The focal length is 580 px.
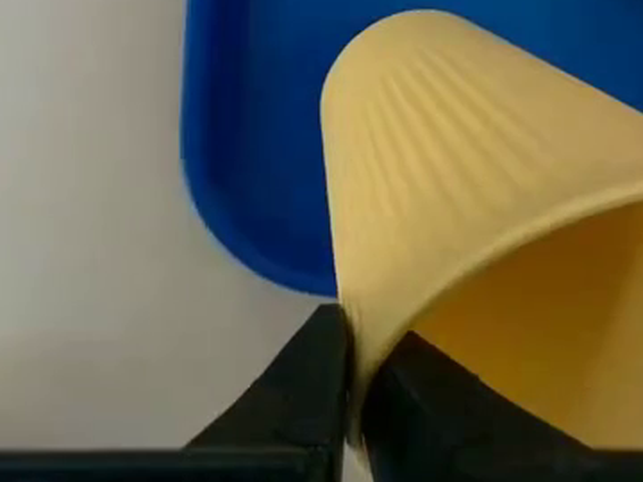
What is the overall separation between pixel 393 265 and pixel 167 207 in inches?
7.93

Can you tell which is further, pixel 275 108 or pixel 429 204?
pixel 275 108

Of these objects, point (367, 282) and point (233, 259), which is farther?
point (233, 259)

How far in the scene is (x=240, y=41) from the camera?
252mm

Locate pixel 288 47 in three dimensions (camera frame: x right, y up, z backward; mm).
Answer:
(-15, 85, -253)

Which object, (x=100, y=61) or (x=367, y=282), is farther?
(x=100, y=61)

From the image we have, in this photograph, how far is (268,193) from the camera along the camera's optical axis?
0.272 meters

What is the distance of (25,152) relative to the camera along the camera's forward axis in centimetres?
26.3

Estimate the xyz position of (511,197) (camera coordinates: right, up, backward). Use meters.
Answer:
(0.028, 0.007, -0.087)

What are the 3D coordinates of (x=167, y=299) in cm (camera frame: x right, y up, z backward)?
(-7.8, -2.9, -29.0)

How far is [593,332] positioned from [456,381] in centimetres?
8.0

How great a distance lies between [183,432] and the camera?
31.5cm

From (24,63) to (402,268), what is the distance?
0.232m

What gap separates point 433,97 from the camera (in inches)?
4.87

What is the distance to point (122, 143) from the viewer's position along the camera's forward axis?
10.39 inches

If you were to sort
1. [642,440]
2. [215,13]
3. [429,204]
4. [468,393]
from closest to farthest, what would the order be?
[468,393], [429,204], [642,440], [215,13]

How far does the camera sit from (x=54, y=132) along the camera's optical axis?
0.261 meters

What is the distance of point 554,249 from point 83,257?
0.220 metres

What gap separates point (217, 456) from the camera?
36 mm

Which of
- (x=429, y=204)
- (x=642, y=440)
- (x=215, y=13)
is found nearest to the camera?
(x=429, y=204)

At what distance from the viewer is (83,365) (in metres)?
0.300

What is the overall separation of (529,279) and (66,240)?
0.716 feet

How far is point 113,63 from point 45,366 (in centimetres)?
16.1
